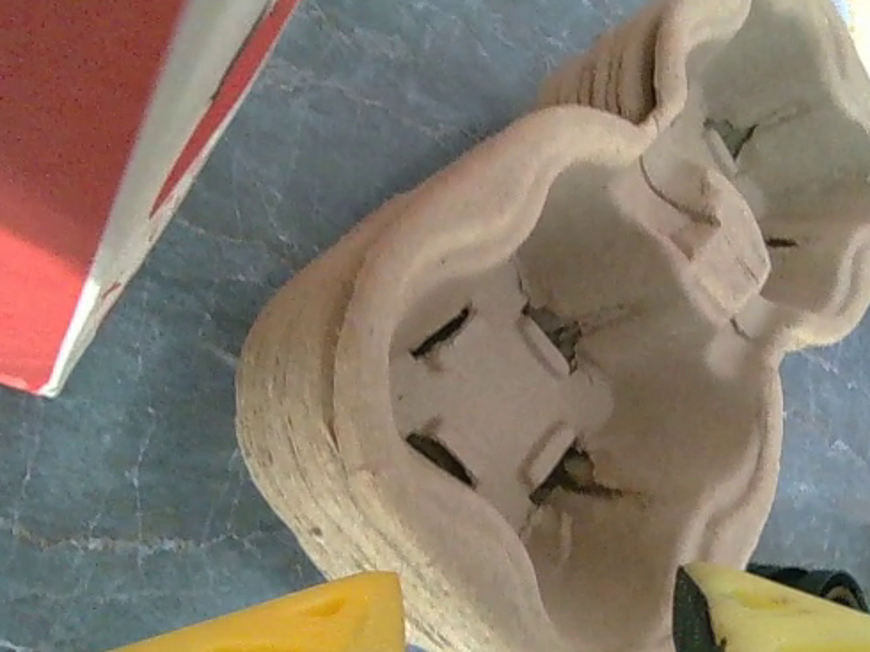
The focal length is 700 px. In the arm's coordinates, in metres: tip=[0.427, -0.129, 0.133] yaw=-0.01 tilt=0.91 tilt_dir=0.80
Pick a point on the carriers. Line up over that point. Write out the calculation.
Carriers: at (554, 363)
Spot straight below the gripper: (447, 582)
Offset right in the picture ≈ 0.058 m
Offset up in the picture ≈ 0.044 m
Picture right, in the arm's axes = (cos(yaw), sin(yaw)) = (cos(-0.01), sin(-0.01)) = (1.000, -0.010)
Picture up, in the arm's axes = (-sin(yaw), cos(yaw)) = (0.010, 1.000)
Move = offset right × picture right + offset up × picture up = 0.058 × (1.000, -0.010) + 0.044 × (0.010, 1.000) = (0.058, 0.043) m
New position = tip + move = (0.427, -0.129) + (0.058, 0.043) = (0.485, -0.086) m
Distance to move = √(0.058² + 0.043²) = 0.072 m
Lined up before the move (within 0.02 m)? 0.072 ≥ 0.02, so no
